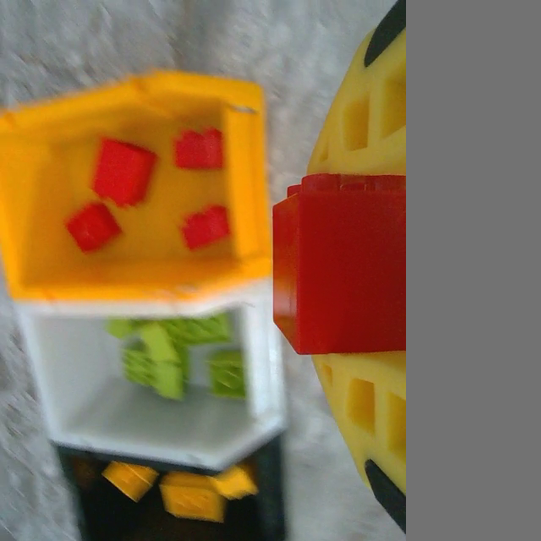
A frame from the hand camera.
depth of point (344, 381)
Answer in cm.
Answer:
About 7.0 centimetres.
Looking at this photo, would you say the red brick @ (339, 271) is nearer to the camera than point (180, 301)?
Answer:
yes
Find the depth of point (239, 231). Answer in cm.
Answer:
Depth: 20.6 centimetres.
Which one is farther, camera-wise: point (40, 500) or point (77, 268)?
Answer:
Point (40, 500).
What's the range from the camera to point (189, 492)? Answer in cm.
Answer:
Approximately 29.7 centimetres.
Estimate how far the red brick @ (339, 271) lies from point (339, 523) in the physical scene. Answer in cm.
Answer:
34.8 centimetres
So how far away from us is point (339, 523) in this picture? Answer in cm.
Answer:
The depth is 30.2 centimetres.
